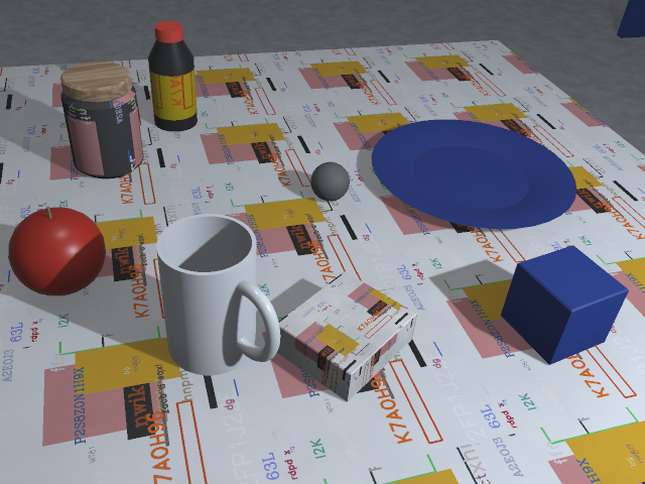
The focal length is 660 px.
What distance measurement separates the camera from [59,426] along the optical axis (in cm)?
44.9

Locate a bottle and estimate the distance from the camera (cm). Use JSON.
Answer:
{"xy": [172, 79], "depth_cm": 73.2}

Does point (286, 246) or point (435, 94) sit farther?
point (435, 94)

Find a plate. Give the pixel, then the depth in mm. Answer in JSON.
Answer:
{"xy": [474, 173], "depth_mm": 735}

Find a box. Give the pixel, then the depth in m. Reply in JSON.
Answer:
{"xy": [346, 334], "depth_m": 0.492}

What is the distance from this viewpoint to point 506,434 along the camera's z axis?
46.8 cm

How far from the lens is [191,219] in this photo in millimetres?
479

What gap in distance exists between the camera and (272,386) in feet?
1.600

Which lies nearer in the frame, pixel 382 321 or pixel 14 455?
pixel 14 455

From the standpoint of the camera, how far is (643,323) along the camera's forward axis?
56.8 centimetres

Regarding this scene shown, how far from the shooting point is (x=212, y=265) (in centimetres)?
51.1

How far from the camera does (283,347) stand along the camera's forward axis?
503 mm

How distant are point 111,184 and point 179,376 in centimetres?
27.2

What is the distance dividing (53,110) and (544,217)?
1.893 ft

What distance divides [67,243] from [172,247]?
0.307 ft

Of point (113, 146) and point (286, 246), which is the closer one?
point (286, 246)

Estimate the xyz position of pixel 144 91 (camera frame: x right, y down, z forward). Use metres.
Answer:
(-0.229, -0.194, 0.849)

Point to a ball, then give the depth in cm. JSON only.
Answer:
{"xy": [330, 182], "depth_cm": 65.4}

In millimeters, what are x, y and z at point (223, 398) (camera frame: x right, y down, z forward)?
(-72, 113, 476)

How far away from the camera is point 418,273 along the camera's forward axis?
23.62 inches

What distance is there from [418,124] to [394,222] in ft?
0.621
